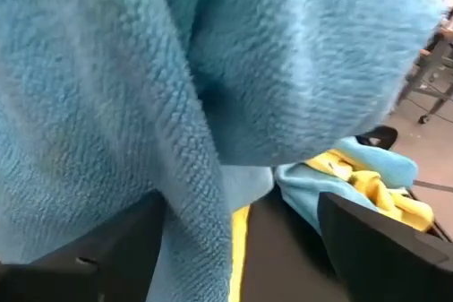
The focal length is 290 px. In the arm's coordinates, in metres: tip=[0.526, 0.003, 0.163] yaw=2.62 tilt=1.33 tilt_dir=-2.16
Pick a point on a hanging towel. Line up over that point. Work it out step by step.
Hanging towel: pixel (194, 108)
Where the gripper would land: (242, 204)
Offset right in the image: about -0.027 m
Offset up in the image: about -0.004 m
Image right, in the arm's axes = (cos(yaw), sin(yaw)) = (cos(2.62), sin(2.62)) = (-0.867, 0.498)
Image up, in the arm's axes = (-sin(yaw), cos(yaw)) = (-0.498, -0.867)
Move = offset right * image right + offset up * image up = -0.027 * (-0.867, 0.498) + (-0.004) * (-0.498, -0.867) = (0.025, -0.010) m
Target = tip + move = (0.526, 0.003) + (0.025, -0.010) = (0.551, -0.007) m
Length of the move = sqrt(0.025^2 + (-0.010)^2) = 0.027 m
Lined up before the move (within 0.02 m)? 0.027 >= 0.02, so no
